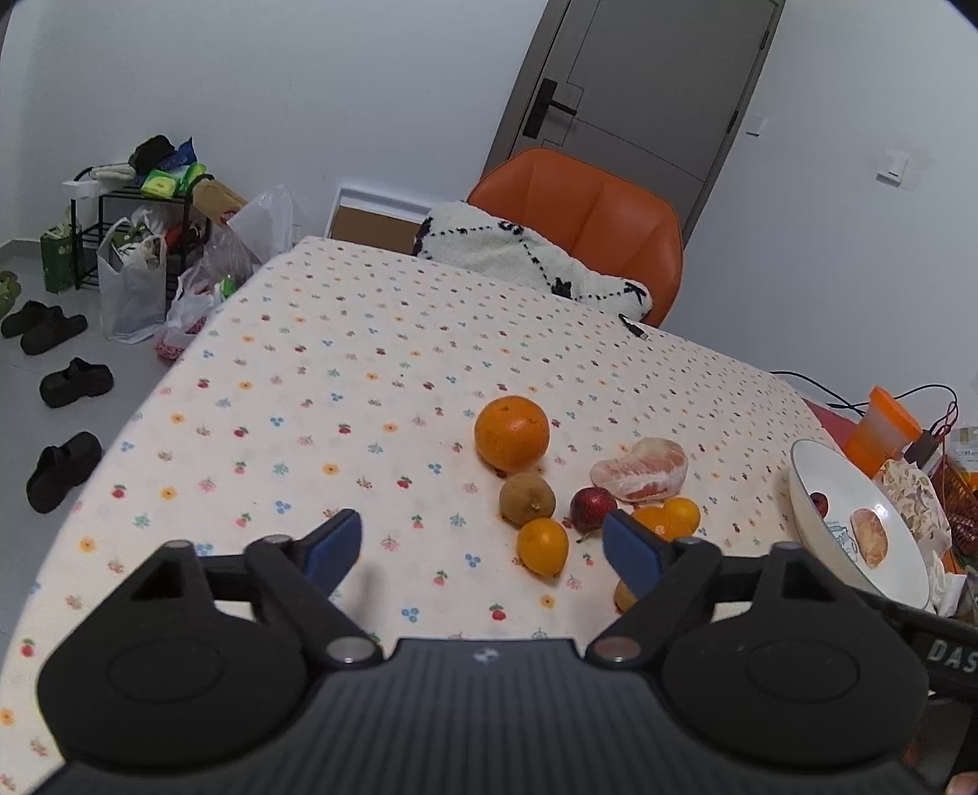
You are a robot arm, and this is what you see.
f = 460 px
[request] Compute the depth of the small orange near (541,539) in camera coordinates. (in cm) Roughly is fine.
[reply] Maybe 20 cm.
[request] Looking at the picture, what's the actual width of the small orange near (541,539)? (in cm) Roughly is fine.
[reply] 2 cm, roughly.
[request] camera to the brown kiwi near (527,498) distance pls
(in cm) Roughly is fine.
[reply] Somewhere near 21 cm.
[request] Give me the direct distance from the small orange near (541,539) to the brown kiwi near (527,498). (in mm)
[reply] roughly 23 mm
